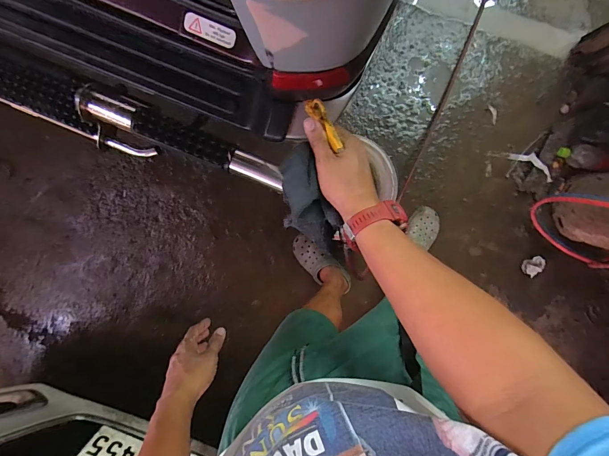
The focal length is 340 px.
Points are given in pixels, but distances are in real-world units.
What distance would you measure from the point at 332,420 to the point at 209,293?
1108 millimetres

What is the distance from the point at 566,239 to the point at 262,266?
110.8 cm

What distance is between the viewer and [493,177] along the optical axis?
122.2 centimetres

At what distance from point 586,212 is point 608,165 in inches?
7.45

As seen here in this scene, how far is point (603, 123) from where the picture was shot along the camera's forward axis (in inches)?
40.58

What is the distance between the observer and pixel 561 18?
110.7 centimetres

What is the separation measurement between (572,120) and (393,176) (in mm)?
683

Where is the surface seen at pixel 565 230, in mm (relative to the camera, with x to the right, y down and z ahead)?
(913, 9, 1183)

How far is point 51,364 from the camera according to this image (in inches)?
55.50

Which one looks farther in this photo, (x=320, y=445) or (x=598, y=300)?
(x=598, y=300)

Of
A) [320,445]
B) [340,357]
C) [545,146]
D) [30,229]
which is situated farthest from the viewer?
[30,229]

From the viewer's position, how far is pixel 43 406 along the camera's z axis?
110.4cm

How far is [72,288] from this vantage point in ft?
4.434

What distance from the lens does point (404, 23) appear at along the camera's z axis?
1138mm

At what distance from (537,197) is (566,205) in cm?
10.1

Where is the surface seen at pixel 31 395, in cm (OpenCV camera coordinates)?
(-95.0, 58.2, 117.4)

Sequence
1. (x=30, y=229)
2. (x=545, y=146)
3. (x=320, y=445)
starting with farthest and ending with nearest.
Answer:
(x=30, y=229) > (x=545, y=146) > (x=320, y=445)

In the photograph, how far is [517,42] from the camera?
114.1 cm

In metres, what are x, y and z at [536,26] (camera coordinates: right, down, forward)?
(0.776, -0.676, 1.130)

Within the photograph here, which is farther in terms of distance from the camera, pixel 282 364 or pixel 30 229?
pixel 30 229

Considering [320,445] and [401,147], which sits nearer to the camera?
[320,445]

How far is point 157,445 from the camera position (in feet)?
1.276

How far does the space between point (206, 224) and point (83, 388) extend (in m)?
0.872
